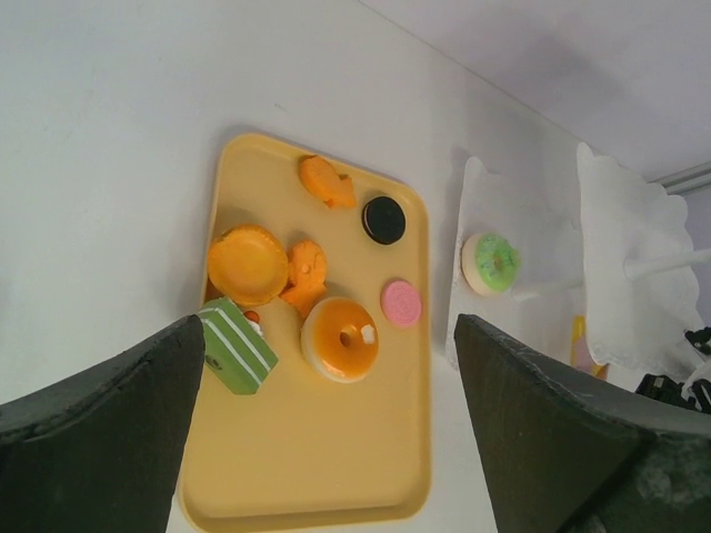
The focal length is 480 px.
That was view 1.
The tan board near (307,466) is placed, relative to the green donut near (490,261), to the left in this shot.
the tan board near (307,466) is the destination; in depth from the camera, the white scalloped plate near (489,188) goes closer
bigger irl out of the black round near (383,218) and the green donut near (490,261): the green donut
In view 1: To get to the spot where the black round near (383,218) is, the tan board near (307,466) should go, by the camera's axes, 6.9 centimetres to the right, 20.3 centimetres up and 9.2 centimetres forward.
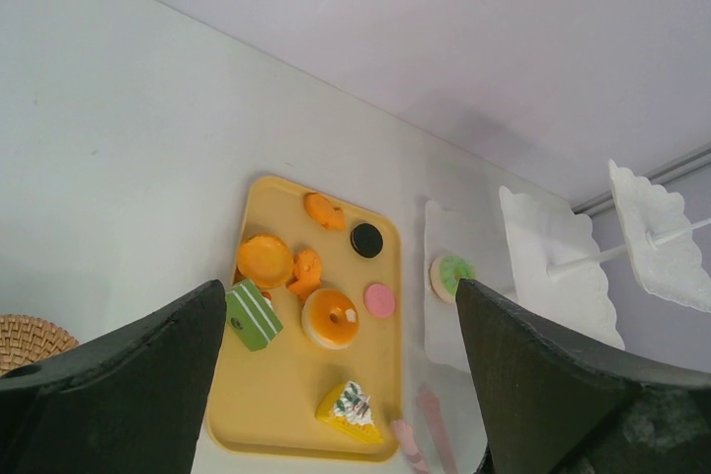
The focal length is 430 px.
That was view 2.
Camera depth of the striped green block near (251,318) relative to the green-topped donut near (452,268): closer.
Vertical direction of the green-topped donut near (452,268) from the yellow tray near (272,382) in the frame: up
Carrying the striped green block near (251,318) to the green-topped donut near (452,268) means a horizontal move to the right in the frame.
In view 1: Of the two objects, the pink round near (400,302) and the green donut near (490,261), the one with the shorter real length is the pink round.
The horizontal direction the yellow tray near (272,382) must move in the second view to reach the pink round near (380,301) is right.
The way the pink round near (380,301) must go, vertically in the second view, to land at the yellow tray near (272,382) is down.
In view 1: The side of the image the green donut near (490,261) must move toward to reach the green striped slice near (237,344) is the left.
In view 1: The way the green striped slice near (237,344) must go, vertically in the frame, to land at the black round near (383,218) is up.
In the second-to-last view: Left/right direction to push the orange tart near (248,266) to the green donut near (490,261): right.
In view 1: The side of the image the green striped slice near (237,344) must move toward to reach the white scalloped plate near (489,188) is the right.
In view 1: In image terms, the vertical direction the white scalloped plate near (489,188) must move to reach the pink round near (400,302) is down.
